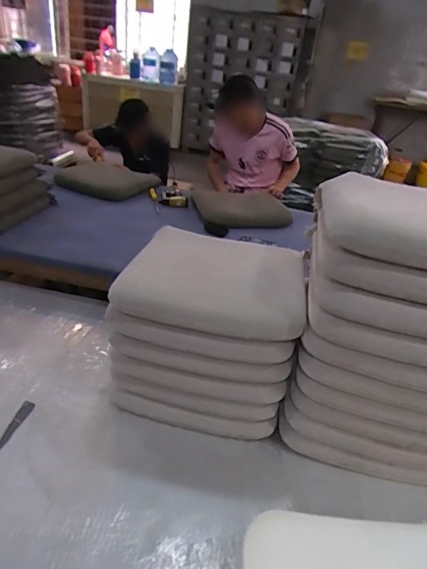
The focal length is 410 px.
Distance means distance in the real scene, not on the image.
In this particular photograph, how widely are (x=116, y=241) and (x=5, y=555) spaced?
119.5 cm

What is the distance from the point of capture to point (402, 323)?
730 mm

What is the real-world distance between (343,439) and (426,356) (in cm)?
30.0

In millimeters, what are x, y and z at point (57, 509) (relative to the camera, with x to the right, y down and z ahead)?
(-319, 459, 832)

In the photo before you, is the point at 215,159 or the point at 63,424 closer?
the point at 63,424

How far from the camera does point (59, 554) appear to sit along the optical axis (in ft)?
2.518

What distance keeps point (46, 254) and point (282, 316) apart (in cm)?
101.2

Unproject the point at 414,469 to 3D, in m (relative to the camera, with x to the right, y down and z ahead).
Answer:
(0.458, 0.421, 0.927)

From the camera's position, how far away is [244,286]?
35.19 inches

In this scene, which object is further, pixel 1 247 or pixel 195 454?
pixel 1 247

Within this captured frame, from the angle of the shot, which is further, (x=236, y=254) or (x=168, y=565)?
(x=236, y=254)

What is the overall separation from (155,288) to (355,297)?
1.356 feet

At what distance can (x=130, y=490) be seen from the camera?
0.883m

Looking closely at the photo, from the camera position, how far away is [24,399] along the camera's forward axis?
3.551 ft

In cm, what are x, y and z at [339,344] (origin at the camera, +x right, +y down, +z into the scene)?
(25.3, 12.1, 81.7)

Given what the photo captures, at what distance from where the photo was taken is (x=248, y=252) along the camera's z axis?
1056mm

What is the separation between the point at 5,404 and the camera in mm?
1061

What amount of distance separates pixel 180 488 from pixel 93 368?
46.0 centimetres

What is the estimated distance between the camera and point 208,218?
6.499ft

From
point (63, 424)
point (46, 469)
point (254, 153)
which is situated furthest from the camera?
point (254, 153)

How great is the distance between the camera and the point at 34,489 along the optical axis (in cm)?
86.3

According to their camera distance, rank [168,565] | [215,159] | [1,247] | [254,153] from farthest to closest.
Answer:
[215,159]
[254,153]
[1,247]
[168,565]

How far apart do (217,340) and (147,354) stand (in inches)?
7.23
